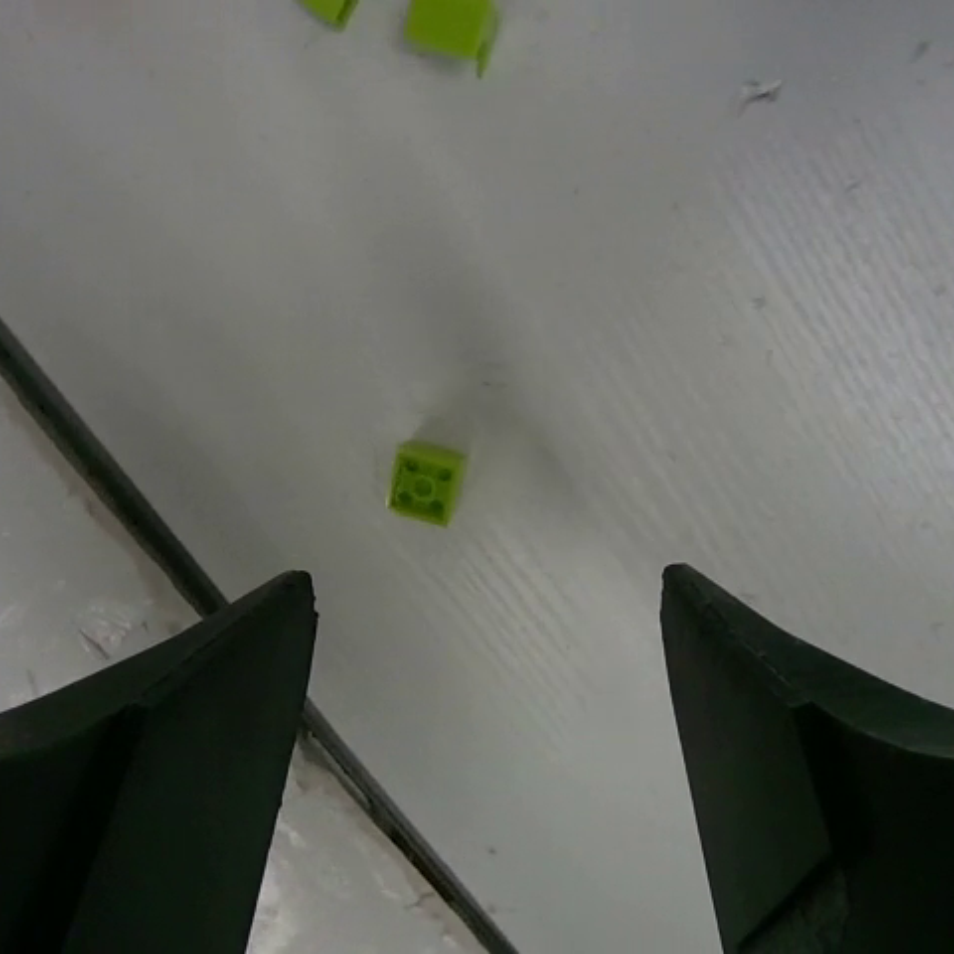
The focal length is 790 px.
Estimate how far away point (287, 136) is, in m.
0.18
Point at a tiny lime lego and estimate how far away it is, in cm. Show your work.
Position in the image: (428, 472)
Endpoints: (416, 517), (435, 446)
Size in pixels = sqrt((435 - 416)^2 + (517 - 446)^2) = 73 px
Real size ≈ 1.8 cm
Distance = focal length * real size / size in pixels = 790 * 1.8 / 73 = 19.5 cm
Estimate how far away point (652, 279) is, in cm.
18.3
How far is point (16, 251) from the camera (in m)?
0.19
